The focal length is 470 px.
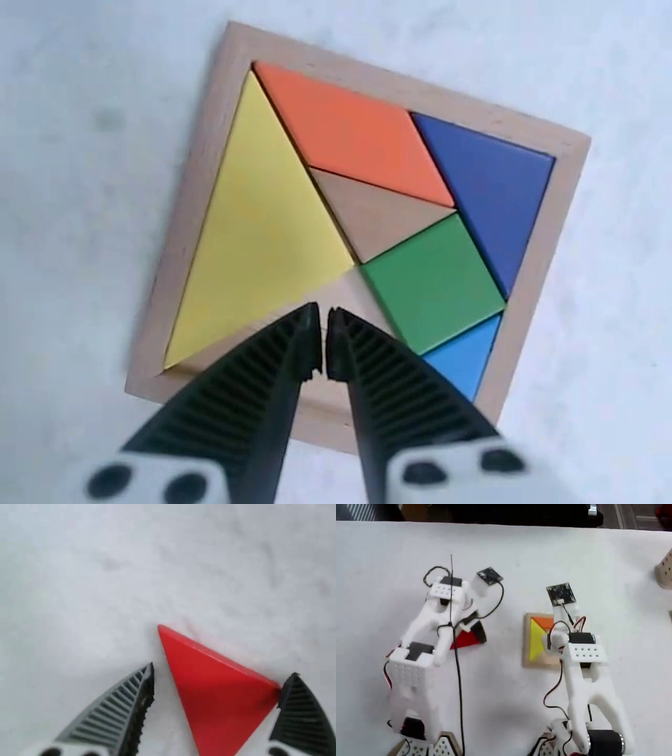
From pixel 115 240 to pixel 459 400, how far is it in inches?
4.85

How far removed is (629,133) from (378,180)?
88 millimetres

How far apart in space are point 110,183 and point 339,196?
77 millimetres

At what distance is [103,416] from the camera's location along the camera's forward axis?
160 millimetres

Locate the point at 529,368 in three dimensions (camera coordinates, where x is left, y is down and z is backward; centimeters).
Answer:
(-6.5, 4.0, -16.6)

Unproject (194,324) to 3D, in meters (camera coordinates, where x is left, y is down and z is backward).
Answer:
(0.050, 0.024, -0.157)

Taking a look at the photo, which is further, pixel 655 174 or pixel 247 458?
pixel 655 174

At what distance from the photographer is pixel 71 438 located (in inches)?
6.30

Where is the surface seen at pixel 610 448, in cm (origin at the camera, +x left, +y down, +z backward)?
(-9.5, 7.0, -17.0)

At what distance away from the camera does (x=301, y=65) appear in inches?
5.92

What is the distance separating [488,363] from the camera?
0.159 meters

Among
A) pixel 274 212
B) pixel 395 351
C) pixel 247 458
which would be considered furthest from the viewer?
pixel 274 212

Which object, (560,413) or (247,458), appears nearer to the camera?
(247,458)

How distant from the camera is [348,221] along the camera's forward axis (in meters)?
0.154

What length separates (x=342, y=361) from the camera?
0.114 meters

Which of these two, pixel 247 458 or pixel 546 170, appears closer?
pixel 247 458

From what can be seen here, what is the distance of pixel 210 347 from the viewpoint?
158 millimetres

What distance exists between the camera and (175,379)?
15.7 centimetres

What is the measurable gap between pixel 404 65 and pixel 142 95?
87 mm

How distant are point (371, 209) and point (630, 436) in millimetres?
124

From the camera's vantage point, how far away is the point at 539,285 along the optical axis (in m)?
0.160

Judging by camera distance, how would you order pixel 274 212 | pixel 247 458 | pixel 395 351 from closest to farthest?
pixel 247 458 → pixel 395 351 → pixel 274 212

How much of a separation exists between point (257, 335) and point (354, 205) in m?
0.058
